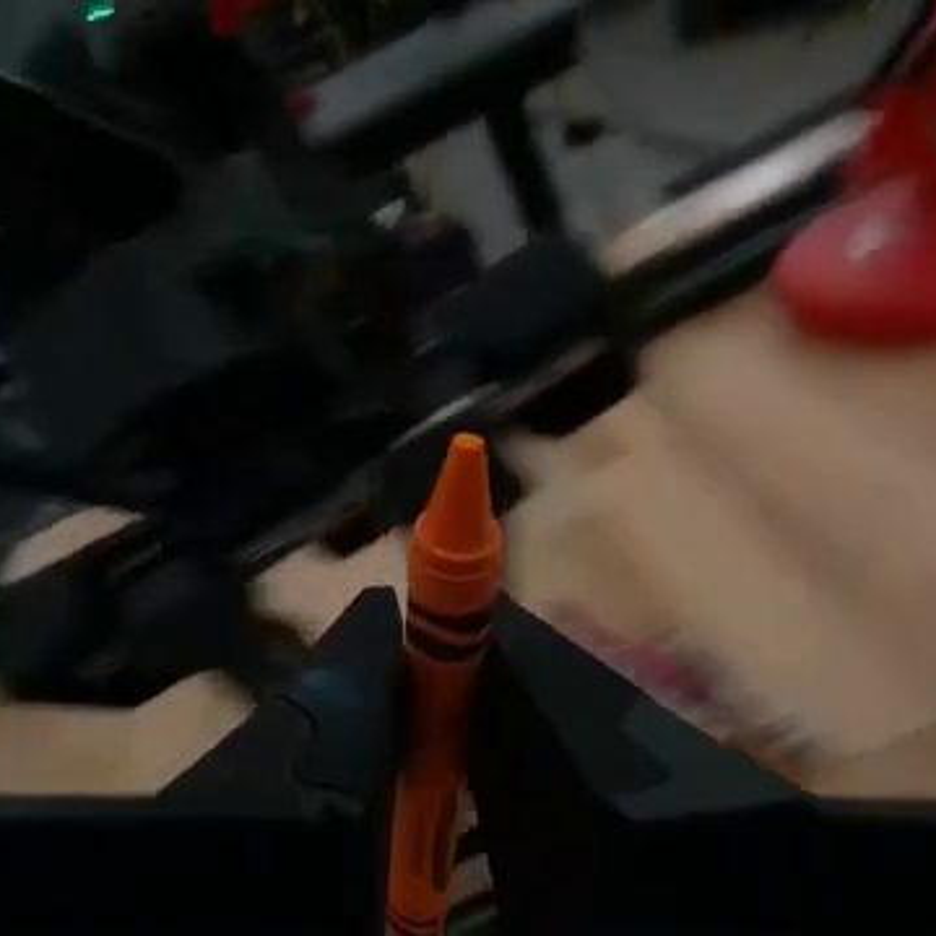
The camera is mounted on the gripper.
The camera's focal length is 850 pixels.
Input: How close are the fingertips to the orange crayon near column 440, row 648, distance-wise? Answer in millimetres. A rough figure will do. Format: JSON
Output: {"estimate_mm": 24}
